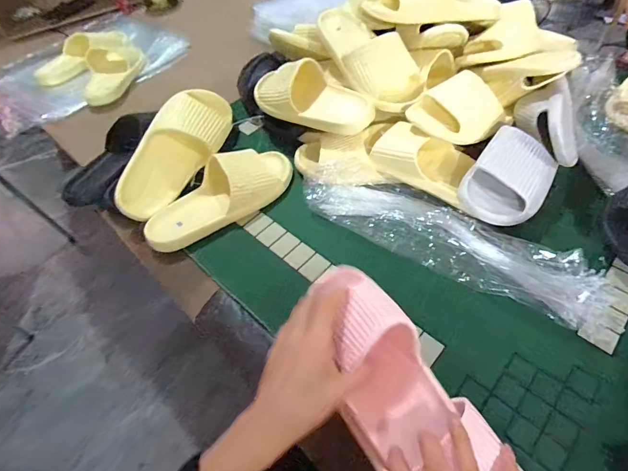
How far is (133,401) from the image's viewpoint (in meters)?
1.075

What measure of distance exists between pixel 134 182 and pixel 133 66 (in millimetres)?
488

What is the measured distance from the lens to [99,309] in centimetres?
142.2

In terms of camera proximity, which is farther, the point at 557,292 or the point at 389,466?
the point at 557,292

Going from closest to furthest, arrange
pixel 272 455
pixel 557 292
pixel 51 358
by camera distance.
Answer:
pixel 272 455
pixel 557 292
pixel 51 358

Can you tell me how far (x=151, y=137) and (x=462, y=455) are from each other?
56.9 centimetres

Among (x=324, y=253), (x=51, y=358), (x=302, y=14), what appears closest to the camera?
(x=324, y=253)

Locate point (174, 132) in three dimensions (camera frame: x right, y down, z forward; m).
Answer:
(-0.215, -0.164, 0.606)

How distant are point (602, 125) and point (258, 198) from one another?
58.5cm

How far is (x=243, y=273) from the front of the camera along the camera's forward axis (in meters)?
0.539

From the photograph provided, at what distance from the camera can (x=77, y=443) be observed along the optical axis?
1047mm

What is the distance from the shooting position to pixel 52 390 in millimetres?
1154

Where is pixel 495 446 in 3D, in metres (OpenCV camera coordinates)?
(0.167, 0.192, 0.337)

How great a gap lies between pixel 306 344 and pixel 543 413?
26.8 centimetres

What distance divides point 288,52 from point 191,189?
0.310 meters

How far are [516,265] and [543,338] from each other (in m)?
0.093

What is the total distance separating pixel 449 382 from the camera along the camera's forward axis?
0.419 m

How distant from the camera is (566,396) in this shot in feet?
1.285

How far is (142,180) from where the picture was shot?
61.5 centimetres

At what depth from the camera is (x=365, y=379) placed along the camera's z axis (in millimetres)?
368

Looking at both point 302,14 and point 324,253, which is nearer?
point 324,253

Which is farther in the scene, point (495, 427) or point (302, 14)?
point (302, 14)

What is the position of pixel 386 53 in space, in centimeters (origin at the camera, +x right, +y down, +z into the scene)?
(12.4, -30.6, 60.4)
